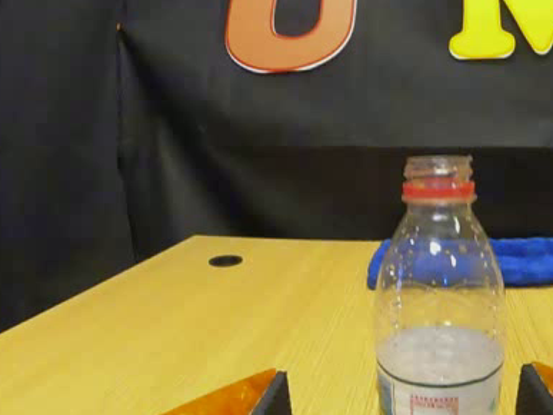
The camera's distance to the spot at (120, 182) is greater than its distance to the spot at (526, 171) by 27.6 cm.
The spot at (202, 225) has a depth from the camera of 90.1 cm.
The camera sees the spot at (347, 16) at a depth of 72.4 cm.
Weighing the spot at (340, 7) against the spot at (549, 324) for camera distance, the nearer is the spot at (549, 324).
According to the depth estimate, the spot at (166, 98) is 86.9 cm from the camera.
